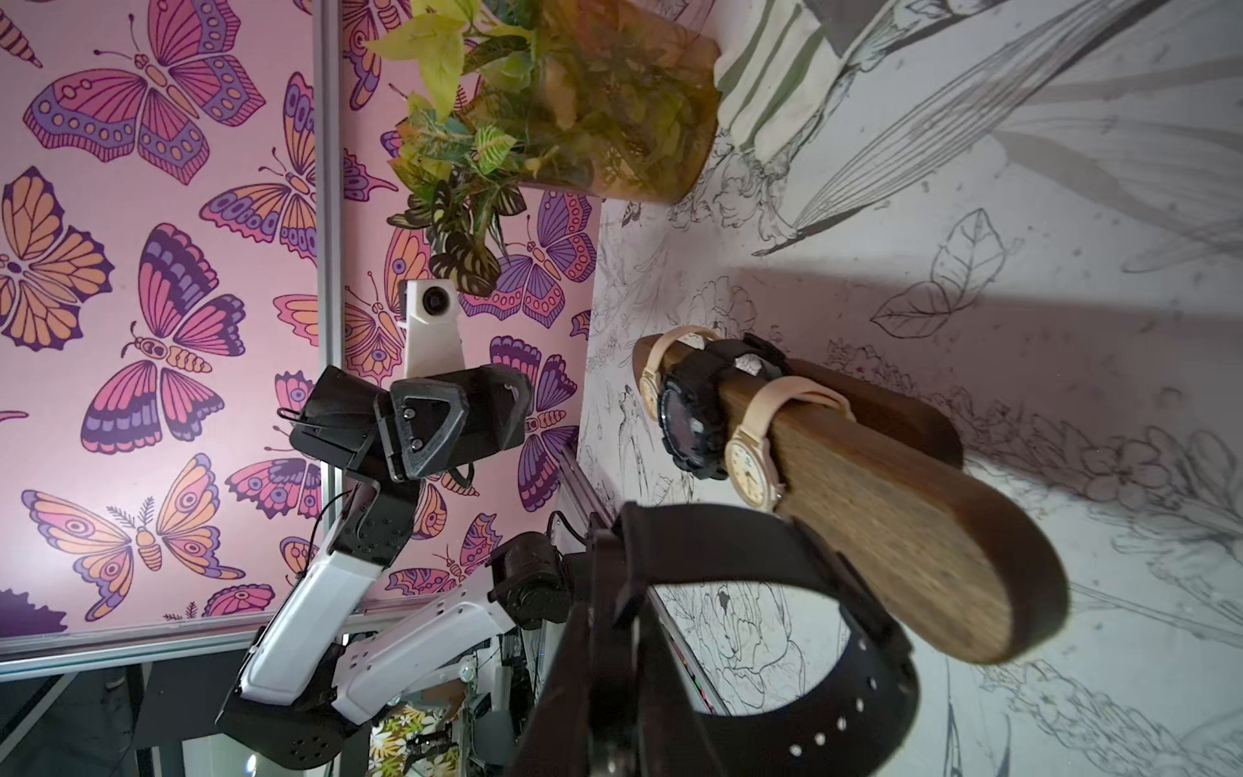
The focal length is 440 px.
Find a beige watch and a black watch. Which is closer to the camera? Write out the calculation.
Beige watch: pixel (748, 457), depth ~ 19.5 cm
Black watch: pixel (688, 406), depth ~ 22.7 cm
Compare the depths: 19.5 < 22.7
Closer: beige watch
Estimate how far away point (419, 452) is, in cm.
30.8
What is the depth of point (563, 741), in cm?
6.1
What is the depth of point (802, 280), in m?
0.290
